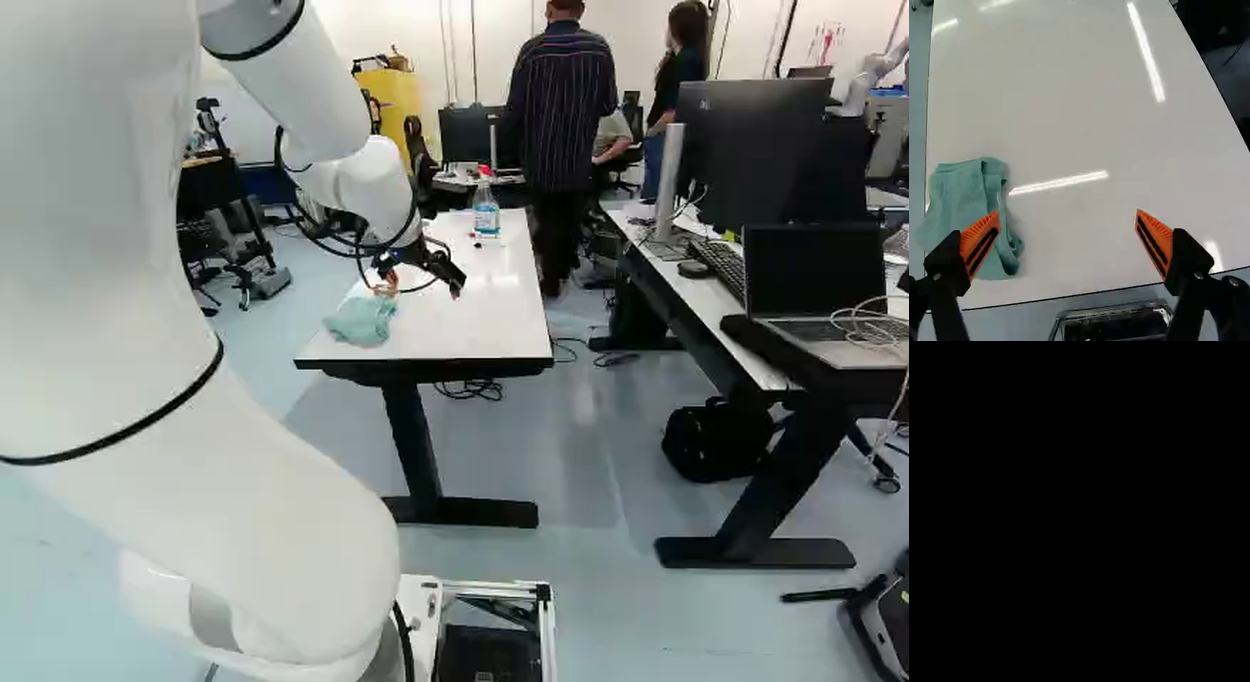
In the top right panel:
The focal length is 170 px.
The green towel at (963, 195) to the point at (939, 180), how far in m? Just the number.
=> 0.074
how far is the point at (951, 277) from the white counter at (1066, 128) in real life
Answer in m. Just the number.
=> 0.271
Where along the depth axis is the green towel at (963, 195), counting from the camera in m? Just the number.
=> 0.273
